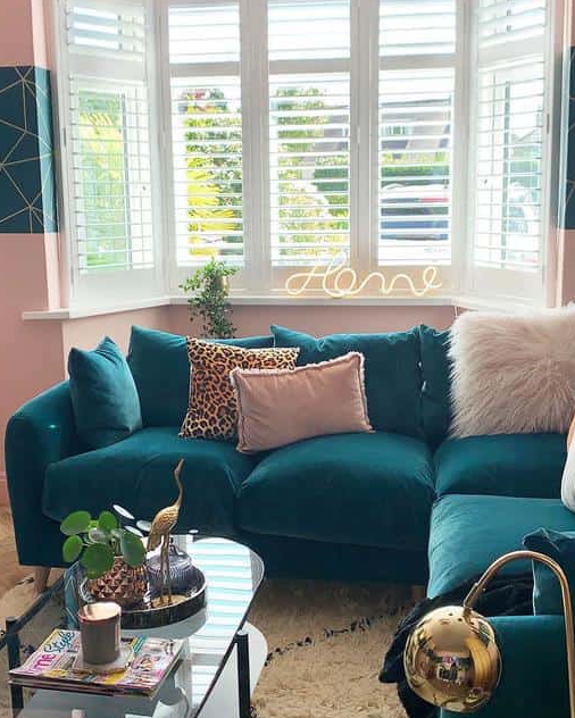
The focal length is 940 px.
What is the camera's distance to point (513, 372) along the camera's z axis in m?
3.45

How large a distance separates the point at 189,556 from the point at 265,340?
1.44 m

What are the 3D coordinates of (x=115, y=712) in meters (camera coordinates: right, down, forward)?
(-0.34, 0.70, 1.87)

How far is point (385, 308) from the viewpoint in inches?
184

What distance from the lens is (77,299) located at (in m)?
4.53

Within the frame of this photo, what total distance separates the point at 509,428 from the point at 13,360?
234cm

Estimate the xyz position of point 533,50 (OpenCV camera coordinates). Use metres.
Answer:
(1.10, -1.39, 4.20)

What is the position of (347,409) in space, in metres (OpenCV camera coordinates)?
(0.22, 0.19, 3.52)

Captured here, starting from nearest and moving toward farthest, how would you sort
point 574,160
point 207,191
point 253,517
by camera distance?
point 253,517, point 574,160, point 207,191

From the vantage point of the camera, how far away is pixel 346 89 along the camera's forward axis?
460 cm

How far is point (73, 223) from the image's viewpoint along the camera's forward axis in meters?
4.46

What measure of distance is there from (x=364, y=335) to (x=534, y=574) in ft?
7.01

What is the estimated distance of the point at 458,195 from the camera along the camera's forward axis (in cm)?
461

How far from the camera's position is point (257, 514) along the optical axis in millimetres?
3162

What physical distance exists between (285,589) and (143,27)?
2870 millimetres

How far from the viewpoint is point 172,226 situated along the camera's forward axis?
4.83 metres

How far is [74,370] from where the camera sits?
351 centimetres

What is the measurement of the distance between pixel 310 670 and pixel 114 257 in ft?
8.19

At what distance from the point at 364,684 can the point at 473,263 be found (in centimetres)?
246

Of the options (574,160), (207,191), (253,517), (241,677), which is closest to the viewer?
(241,677)

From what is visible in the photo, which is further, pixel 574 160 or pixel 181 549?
pixel 574 160

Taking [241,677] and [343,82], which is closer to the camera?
[241,677]
